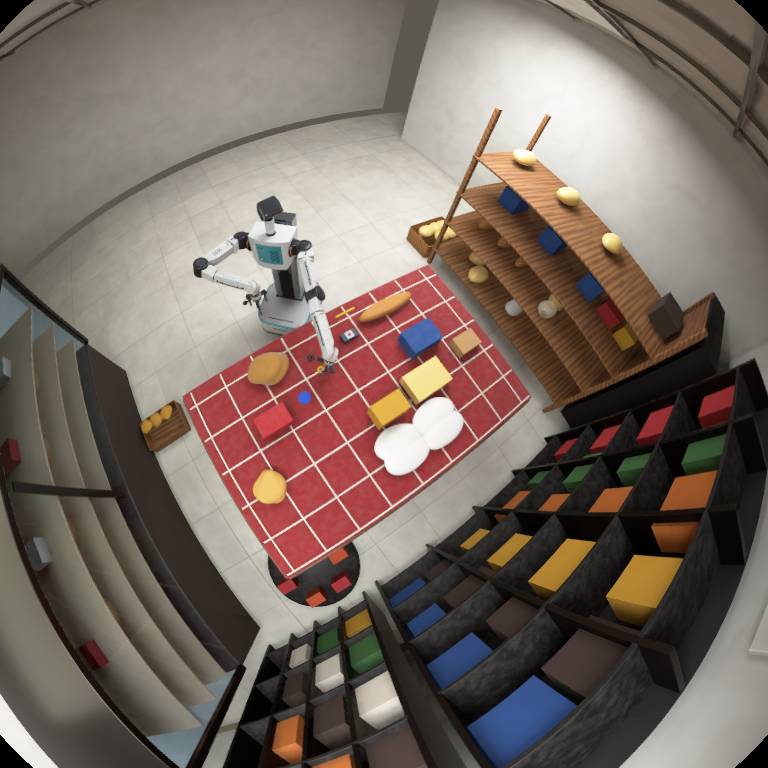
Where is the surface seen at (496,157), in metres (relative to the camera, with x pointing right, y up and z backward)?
(0.993, 2.000, -2.141)

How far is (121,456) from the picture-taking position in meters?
1.751

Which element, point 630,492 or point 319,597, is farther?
point 319,597

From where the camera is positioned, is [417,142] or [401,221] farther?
[417,142]

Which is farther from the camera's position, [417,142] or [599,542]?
[417,142]

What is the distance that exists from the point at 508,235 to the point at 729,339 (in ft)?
9.300

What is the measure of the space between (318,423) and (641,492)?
6.370 feet

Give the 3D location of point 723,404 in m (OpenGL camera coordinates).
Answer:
(1.883, -0.114, -0.997)

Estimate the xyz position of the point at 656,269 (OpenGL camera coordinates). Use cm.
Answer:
(305.5, 128.4, -240.7)

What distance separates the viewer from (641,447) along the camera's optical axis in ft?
4.607

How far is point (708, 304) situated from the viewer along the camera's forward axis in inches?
59.44

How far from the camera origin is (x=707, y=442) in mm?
945

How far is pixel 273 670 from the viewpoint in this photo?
1676 millimetres

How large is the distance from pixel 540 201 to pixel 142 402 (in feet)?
13.282

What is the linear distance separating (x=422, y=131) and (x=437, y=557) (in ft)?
19.271

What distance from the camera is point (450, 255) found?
128.74 inches

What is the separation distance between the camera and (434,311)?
2377 millimetres

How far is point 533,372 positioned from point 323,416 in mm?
2199

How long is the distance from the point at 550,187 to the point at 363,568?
3761 mm

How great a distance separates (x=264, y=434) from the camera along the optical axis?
1.787m

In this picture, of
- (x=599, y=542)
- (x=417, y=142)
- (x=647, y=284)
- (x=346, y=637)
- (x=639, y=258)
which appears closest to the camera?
(x=599, y=542)

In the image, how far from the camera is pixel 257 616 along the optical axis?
81.84 inches

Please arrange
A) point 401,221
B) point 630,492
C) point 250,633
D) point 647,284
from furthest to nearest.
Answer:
1. point 401,221
2. point 647,284
3. point 250,633
4. point 630,492
